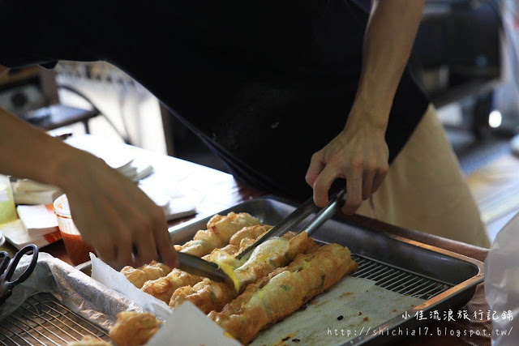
Prompt: What depth does the camera see the fried dough stick at (247, 275) at, in mm? Digits only.
Response: 1083

